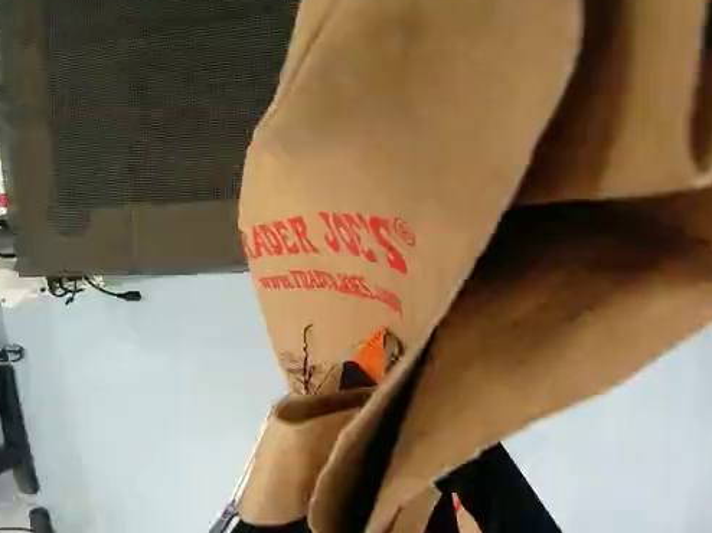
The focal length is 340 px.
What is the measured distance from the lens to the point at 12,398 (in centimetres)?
157.2

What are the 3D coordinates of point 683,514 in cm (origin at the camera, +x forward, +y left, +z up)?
(98.0, -113.0, -85.9)

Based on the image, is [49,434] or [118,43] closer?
[118,43]

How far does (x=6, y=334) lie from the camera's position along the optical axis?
5.221 feet

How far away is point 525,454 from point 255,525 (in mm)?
1325

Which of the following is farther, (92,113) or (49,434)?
(49,434)

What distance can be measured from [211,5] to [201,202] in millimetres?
294

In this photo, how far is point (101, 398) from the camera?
150.0cm

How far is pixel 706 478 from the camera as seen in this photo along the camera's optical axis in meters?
0.958

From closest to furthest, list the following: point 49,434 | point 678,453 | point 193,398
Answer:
1. point 678,453
2. point 193,398
3. point 49,434

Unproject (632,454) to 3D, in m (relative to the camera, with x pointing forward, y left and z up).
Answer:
(1.015, -0.934, -0.637)

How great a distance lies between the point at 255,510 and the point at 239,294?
50.98 inches

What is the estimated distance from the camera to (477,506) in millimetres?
105

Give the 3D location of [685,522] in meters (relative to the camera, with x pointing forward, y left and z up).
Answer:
(0.980, -1.139, -0.888)

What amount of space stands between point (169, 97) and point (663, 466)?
5.496 ft

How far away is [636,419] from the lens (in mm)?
1008

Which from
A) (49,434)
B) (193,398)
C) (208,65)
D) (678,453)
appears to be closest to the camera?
(208,65)

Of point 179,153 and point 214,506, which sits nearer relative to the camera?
point 179,153

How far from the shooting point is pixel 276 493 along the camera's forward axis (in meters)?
0.103

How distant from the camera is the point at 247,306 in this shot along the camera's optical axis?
4.342 ft

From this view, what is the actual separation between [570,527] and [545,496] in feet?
0.500

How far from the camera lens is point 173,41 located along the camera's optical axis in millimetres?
591

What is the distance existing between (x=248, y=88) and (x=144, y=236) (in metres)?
0.300
